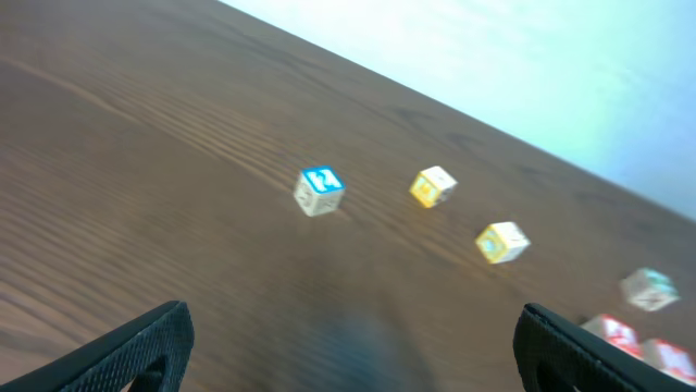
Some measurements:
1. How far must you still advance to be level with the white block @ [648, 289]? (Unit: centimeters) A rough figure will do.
In the pointing direction, the distance still to close between the jaws and the white block @ [648, 289] is 22 cm.
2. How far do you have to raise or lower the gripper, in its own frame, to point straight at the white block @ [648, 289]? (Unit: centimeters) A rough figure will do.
The gripper's vertical error to the white block @ [648, 289], expressed in its own frame, is 18 cm down.
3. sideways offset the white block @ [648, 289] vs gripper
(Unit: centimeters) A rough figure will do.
The lateral offset of the white block @ [648, 289] from the gripper fingertips is 31 cm right.
